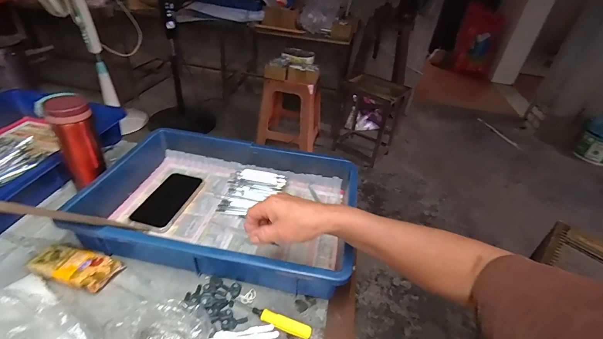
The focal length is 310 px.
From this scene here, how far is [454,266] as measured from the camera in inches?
13.30

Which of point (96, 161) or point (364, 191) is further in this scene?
point (364, 191)

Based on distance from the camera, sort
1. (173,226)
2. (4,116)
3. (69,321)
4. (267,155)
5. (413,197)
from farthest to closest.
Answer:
(413,197), (4,116), (267,155), (173,226), (69,321)

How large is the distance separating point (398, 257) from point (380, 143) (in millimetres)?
1661

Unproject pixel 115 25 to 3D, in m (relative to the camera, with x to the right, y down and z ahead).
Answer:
(-1.094, -0.846, 1.814)

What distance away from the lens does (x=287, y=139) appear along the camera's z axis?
5.988 feet

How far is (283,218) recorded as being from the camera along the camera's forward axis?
0.362 metres

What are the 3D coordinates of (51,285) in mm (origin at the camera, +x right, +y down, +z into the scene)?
(-342, 159, 422)

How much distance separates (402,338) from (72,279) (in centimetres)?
98.8

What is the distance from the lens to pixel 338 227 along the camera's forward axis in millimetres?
360

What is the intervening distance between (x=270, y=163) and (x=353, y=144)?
1.388 m

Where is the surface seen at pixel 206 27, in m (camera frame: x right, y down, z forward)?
(-0.670, -1.004, 2.180)

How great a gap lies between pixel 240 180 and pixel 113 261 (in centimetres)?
25.8

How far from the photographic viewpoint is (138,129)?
73.25 inches

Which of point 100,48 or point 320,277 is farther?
point 100,48

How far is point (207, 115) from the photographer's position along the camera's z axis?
6.824 feet

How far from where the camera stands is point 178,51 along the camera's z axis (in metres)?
1.861

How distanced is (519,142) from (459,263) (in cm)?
219.2

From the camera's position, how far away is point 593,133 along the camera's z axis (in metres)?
1.674

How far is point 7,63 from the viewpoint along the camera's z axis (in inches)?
67.40

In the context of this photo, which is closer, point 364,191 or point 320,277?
point 320,277

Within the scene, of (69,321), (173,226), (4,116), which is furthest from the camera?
(4,116)

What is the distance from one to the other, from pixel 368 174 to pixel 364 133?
0.453 meters
